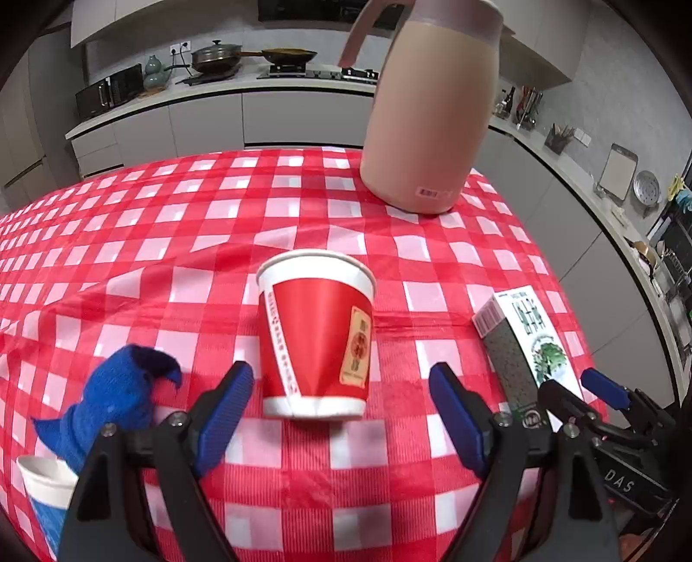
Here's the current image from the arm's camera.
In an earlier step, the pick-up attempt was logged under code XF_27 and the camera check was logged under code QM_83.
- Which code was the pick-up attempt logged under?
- The pick-up attempt was logged under code XF_27.
- Quick one: depth of the point at <415, 426>? Give it in cm. No need to be exact.
- 15 cm
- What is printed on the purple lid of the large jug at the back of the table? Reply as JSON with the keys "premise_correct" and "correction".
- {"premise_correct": false, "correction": "The jug's top is not purple; it is a pale pinkish-beige colour."}
- Give the 3D distance separating the point at <446, 466> and the point at <415, 426>. Give it in cm. No need to be exact.
- 4 cm
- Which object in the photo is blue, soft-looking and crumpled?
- It is a blue cloth.
- I'm trying to figure out if the red paper cup located at <318, 337> or the checked tabletop located at <173, 242> is closer to the camera. Which?
- the red paper cup
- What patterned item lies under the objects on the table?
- A red and white checked tablecloth lies under them.
- Measure how far the red paper cup located at <318, 337> and the point at <280, 505> are from each other. Give it in cm. No need to be exact.
- 10 cm
